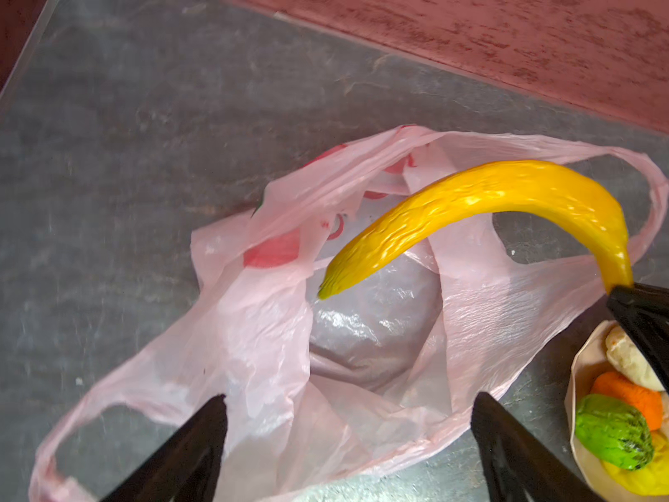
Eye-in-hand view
| approach-axis distance from the fingertips to the yellow banana (centimetres) | 9.6 |
| approach-axis distance from the fingertips to the pale pink plastic bag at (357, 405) (centimetres) | 13.1 |
| offset from gripper axis to the yellow banana (centimetres; use signs: + is right and down) | (10.7, -4.5) |
| L/R offset from the jaws to the pale pink plastic bag (centimetres; use signs: + is right) | 1.0 |
